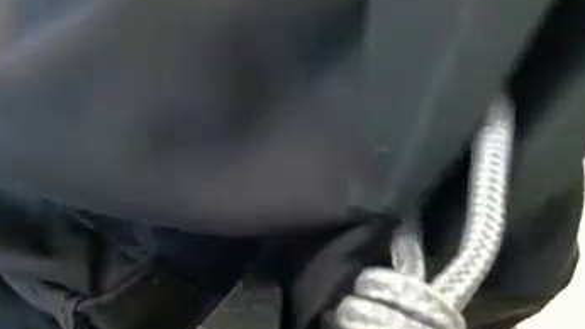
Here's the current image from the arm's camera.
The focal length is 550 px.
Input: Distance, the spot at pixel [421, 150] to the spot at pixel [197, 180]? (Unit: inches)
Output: 1.6 in
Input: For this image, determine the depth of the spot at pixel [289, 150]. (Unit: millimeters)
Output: 96 mm
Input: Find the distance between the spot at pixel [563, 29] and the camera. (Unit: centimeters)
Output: 7.6 cm
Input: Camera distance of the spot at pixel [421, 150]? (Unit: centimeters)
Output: 7.8 cm
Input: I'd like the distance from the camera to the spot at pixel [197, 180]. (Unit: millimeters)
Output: 99 mm
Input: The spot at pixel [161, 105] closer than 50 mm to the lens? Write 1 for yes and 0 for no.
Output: 0
